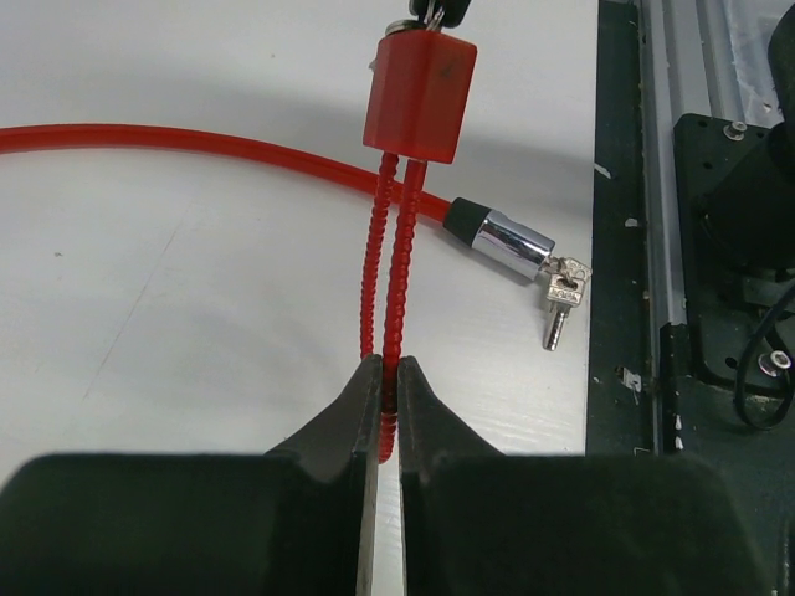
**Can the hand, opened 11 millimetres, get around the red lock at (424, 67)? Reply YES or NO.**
NO

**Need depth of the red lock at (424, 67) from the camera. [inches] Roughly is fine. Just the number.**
5

